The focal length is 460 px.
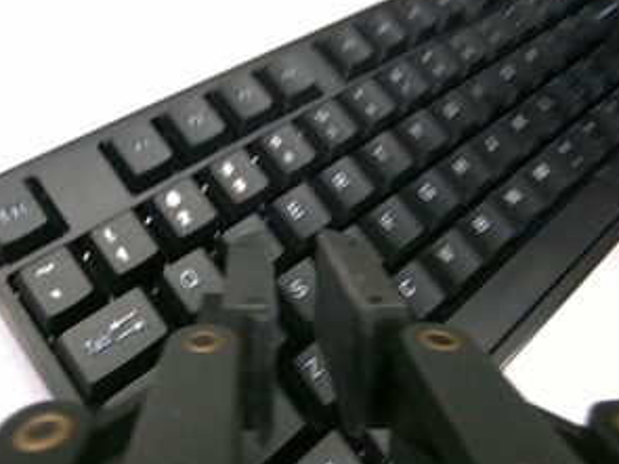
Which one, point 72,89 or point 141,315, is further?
point 72,89

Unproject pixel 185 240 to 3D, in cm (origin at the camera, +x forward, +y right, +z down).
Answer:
(12.0, -3.3, 0.2)

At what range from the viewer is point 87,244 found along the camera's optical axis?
0.113 m

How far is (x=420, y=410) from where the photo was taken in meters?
0.063

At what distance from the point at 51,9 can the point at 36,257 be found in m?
0.107

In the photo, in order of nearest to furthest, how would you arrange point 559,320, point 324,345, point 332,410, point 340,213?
point 324,345 < point 332,410 < point 340,213 < point 559,320

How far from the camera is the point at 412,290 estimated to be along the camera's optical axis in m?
0.137

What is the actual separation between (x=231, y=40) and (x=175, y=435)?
0.166 m

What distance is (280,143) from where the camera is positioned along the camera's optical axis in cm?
14.0

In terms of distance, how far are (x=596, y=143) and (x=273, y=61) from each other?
131 millimetres

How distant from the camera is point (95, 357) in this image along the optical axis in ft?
0.333

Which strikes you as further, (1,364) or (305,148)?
(305,148)

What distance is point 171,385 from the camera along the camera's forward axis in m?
0.059

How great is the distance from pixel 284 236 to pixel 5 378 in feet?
0.276

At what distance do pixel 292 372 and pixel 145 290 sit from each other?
1.71 inches

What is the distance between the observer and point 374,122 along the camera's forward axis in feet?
0.514

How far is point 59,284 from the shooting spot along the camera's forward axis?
105mm

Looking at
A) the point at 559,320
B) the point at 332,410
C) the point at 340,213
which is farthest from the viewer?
the point at 559,320

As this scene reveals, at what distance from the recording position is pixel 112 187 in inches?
4.77

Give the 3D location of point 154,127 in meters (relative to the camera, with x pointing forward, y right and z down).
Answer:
(0.133, -0.047, -0.032)

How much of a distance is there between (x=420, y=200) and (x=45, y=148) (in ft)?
0.400

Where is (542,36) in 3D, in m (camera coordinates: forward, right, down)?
(0.206, 0.098, -0.083)

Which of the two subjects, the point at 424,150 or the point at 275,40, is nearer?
the point at 424,150
